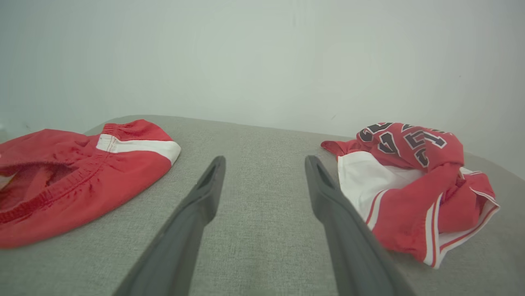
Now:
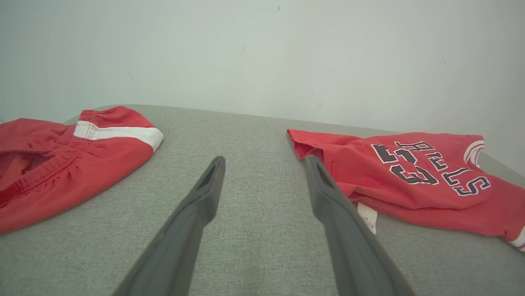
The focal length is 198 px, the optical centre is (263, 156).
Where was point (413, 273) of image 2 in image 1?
out of view
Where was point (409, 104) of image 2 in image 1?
[427, 117]
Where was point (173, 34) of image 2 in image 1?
[191, 48]
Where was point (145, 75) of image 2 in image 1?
[163, 86]
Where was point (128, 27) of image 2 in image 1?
[149, 41]
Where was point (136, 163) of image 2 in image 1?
[154, 176]
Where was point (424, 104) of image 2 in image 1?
[442, 117]
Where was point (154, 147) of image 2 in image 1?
[172, 160]
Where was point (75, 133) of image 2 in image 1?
[98, 146]
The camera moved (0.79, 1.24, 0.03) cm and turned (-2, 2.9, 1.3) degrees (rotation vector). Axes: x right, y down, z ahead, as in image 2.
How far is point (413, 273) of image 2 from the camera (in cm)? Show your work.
Match in image 1: out of view, so can't triangulate
Depth ~ 19.6 cm
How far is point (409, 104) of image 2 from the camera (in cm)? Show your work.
Match in image 1: (427, 117)
Lens distortion: small
Without the rotation = (427, 117) rotated by (2, -2.9, -1.3) degrees = (411, 108)
Disparity in y = 108 - 104 = 4 px, too small to triangulate
Depth ~ 67.1 cm
